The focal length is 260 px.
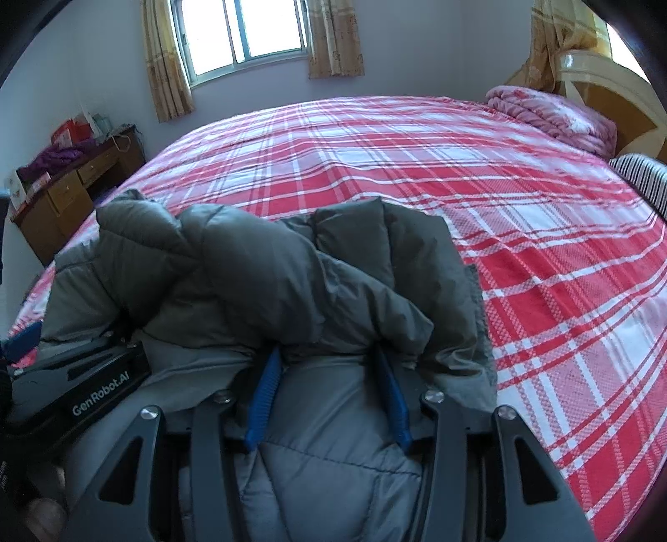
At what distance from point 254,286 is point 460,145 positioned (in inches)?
16.25

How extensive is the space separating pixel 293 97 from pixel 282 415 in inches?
76.94

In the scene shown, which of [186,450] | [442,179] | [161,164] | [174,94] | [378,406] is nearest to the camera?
[186,450]

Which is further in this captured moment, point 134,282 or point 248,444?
point 134,282

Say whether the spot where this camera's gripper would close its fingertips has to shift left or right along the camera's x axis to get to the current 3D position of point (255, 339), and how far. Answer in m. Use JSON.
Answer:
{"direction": "left", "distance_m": 0.031}

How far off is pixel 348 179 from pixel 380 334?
19.5 centimetres

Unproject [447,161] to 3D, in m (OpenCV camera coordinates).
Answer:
(0.160, -0.165, 0.282)

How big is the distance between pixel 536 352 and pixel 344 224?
131mm

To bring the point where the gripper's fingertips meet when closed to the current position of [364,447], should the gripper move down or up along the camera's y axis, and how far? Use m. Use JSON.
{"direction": "down", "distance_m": 0.022}

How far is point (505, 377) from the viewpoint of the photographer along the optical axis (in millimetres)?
102

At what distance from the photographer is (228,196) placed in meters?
0.276

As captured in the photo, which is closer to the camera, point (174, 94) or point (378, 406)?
point (378, 406)

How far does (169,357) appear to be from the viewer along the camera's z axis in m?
0.097

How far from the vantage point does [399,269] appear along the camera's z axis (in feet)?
0.394

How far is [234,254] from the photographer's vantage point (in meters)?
0.089

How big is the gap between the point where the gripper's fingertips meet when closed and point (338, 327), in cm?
3.0

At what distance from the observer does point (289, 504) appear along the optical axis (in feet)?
0.213

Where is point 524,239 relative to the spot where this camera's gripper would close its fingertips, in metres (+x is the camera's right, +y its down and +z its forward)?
(0.167, -0.076, 0.038)

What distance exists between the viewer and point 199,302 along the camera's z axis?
9.8cm

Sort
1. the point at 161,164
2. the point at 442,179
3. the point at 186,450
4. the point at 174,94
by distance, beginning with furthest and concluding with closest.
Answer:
the point at 174,94
the point at 161,164
the point at 442,179
the point at 186,450

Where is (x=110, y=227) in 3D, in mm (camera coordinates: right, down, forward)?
(-106, -30, 91)

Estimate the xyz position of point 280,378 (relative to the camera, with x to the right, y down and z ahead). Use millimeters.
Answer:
(-20, 40, 106)

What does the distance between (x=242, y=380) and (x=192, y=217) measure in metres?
0.066

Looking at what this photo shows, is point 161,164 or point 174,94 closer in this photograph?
point 161,164

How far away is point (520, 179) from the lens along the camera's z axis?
0.241 metres

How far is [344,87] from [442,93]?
76.5cm

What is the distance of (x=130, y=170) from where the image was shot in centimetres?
136.8
